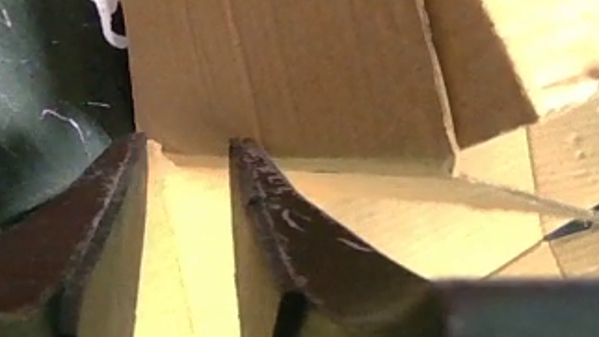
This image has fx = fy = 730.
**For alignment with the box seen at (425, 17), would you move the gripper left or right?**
right

